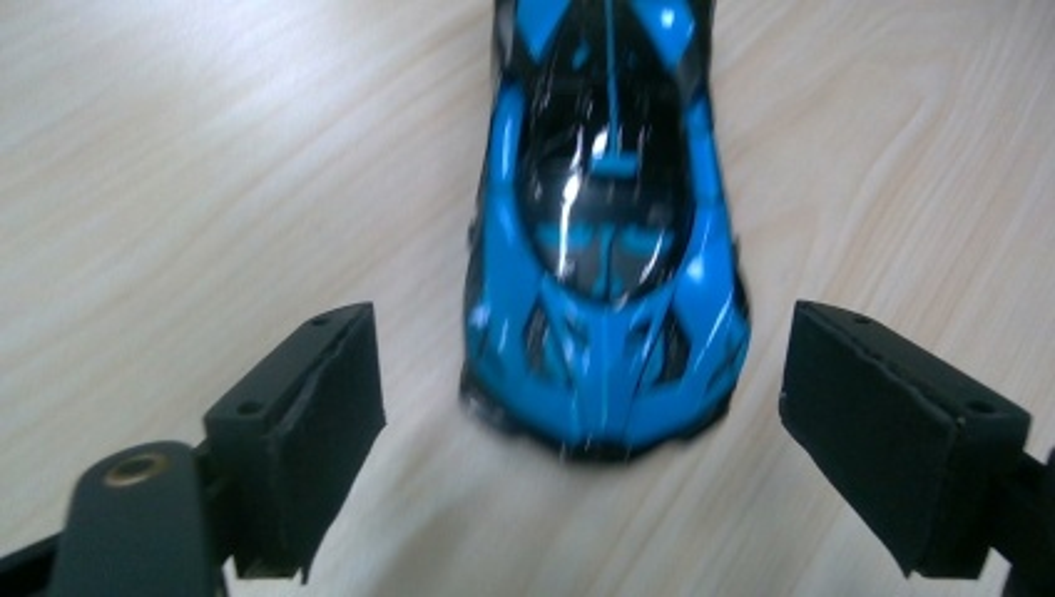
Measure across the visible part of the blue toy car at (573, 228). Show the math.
True span: about 6.3 cm
Endpoints: (471, 228), (727, 228)
Apparent span = 727 - 471 = 256 px
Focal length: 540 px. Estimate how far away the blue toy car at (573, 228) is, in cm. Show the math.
Distance = focal length * true span / apparent span = 540 * 6.3 / 256 = 13.3 cm
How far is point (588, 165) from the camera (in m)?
0.14
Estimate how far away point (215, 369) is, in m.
0.14
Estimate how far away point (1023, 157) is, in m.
0.18
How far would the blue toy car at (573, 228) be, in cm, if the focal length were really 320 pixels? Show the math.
Distance = focal length * true span / apparent span = 320 * 6.3 / 256 = 7.9 cm
